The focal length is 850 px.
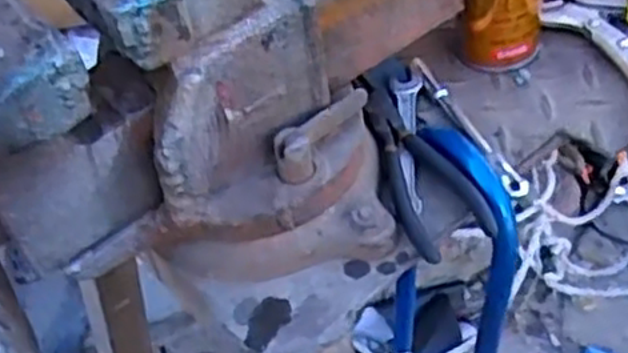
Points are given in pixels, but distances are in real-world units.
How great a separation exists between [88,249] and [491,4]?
1.008ft

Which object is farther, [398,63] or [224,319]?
[398,63]

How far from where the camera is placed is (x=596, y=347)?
3.958 ft

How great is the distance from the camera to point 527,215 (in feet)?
3.90

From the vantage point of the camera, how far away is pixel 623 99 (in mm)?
571

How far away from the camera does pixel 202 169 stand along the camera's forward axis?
47.6cm

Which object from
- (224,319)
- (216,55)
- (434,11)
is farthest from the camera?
(434,11)

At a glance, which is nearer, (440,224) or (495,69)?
(440,224)

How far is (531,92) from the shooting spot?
0.59 meters

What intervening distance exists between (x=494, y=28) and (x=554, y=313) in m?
0.75

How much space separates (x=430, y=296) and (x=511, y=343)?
0.434 ft

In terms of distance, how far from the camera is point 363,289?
1.654ft

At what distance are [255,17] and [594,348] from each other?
36.49 inches

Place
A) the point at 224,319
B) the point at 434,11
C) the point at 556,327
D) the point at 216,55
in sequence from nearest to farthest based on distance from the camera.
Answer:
the point at 216,55 → the point at 224,319 → the point at 434,11 → the point at 556,327

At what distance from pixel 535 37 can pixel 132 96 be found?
0.29 meters

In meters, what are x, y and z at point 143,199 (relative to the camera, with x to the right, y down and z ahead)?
(-0.098, 0.013, 0.485)

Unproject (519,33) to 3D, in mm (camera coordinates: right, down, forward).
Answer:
(140, -97, 588)

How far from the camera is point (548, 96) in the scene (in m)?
0.58

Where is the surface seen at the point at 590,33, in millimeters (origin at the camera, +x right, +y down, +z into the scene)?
(191, -99, 602)

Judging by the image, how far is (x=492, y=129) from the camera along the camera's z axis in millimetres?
567

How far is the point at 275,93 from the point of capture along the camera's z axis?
0.48 metres

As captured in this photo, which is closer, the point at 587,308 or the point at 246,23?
the point at 246,23

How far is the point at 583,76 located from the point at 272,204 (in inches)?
9.70
